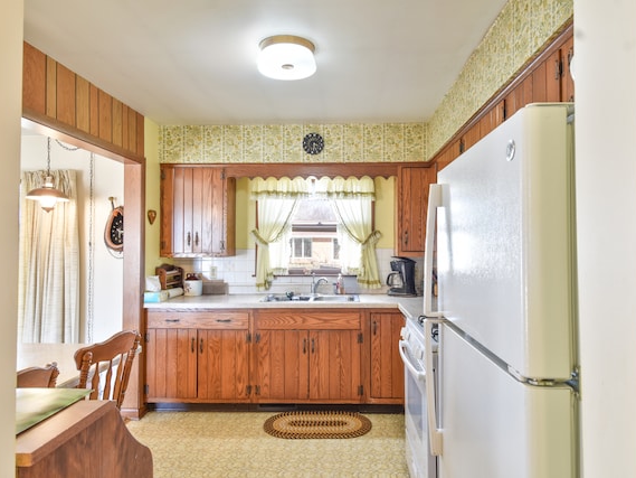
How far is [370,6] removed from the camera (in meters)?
1.81

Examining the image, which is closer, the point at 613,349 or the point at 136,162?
the point at 613,349

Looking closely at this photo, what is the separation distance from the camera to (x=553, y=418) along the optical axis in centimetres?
75

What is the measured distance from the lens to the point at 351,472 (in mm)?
2429

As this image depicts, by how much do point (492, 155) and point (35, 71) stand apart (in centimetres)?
253

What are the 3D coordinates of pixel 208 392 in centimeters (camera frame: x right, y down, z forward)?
(-92, 129, 331)

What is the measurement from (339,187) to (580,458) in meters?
3.24

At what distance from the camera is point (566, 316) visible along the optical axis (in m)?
0.77

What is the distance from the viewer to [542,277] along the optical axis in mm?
765

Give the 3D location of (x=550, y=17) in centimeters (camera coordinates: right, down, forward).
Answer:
(87, -82, 142)

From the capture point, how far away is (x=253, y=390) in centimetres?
329

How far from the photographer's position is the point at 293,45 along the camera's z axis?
6.81 ft

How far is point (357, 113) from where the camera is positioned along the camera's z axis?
330 centimetres

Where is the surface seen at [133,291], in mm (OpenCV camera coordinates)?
(-1557, 444, 3325)

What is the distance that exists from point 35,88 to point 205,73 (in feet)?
3.11

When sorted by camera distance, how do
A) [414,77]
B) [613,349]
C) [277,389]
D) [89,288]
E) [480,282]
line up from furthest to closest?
[89,288] → [277,389] → [414,77] → [480,282] → [613,349]

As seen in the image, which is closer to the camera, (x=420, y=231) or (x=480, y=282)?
(x=480, y=282)

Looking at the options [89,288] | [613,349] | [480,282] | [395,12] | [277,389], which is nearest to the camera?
[613,349]

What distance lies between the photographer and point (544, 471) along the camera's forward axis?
29.4 inches

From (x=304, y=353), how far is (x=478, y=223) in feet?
8.33

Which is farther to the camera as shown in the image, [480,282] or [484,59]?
[484,59]

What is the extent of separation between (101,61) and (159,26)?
0.65 meters

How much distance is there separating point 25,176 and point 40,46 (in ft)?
7.39
